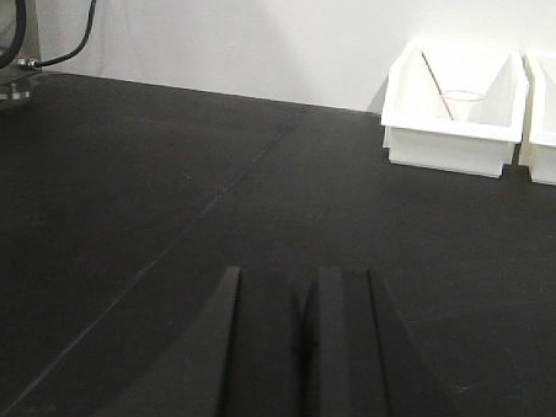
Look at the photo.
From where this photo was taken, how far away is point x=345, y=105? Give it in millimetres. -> Point x=345, y=105 sits about 926 mm away.
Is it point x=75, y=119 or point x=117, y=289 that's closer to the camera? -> That's point x=117, y=289.
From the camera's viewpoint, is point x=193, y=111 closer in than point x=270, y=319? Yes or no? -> No.
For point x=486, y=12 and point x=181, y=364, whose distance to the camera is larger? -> That would be point x=486, y=12.
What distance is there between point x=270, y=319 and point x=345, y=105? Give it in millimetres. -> ~850 mm
